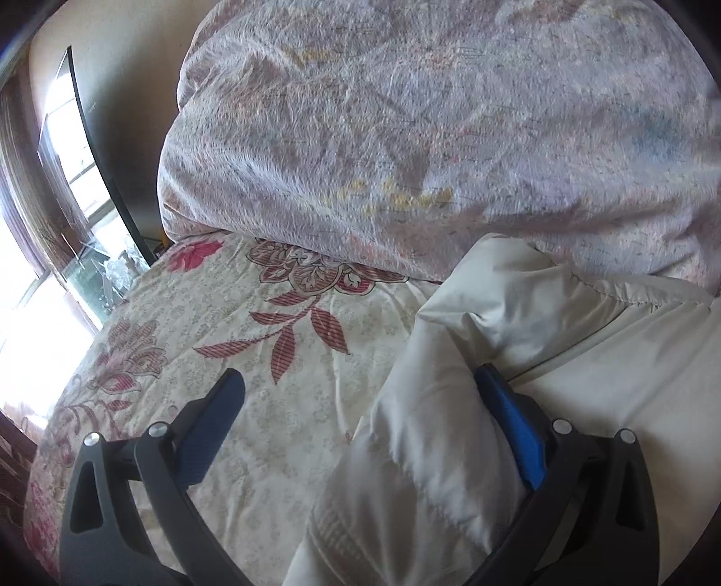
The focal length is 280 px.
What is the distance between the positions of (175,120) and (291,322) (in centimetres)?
28.8

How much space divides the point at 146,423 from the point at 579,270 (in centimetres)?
29.7

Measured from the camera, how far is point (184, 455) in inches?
2.37

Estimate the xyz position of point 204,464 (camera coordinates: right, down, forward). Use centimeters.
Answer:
(-5.1, 5.6, 6.8)

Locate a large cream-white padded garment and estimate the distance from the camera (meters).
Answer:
[451,343], 0.111 meters

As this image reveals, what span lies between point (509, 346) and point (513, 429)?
0.143 feet

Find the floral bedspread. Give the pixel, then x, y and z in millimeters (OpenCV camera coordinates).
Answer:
(253, 388), at (-62, 54, 146)

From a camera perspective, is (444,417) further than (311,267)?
No

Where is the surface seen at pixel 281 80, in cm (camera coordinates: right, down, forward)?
(-6.2, -17.3, 16.8)

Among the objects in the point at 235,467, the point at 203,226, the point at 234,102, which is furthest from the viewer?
the point at 203,226

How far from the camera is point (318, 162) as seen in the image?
6.50 inches

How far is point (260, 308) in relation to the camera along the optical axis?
0.613ft

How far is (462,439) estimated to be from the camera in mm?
80

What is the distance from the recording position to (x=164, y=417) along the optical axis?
131mm

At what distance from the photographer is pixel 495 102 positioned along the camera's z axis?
0.122 meters

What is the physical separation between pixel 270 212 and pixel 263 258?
4.4 cm

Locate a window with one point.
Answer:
(21,323)

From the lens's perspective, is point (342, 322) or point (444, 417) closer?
point (444, 417)

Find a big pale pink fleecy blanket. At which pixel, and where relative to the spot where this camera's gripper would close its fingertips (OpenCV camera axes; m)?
(406,126), offset (0.029, -0.139, 0.018)

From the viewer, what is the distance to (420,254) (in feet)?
0.553

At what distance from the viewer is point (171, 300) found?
0.205 meters
